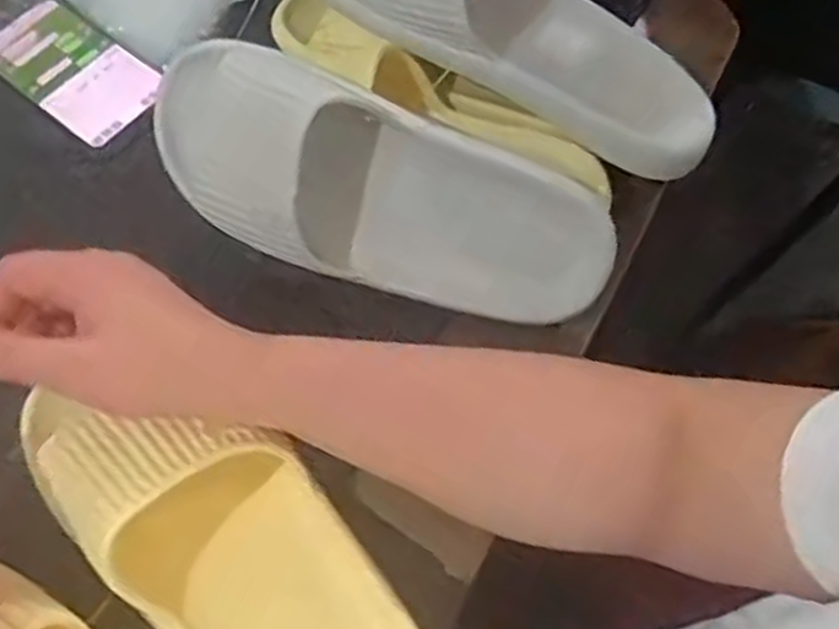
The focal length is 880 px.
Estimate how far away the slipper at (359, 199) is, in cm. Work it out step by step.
Edges: (154, 102), (599, 297)
Physical size across the line of sight ≈ 26.8 cm
Size in the image = √((599 − 154)² + (297 − 102)²) = 486 px
Depth = focal length × physical size / size in the image = 880 × 26.8 / 486 = 48.5 cm
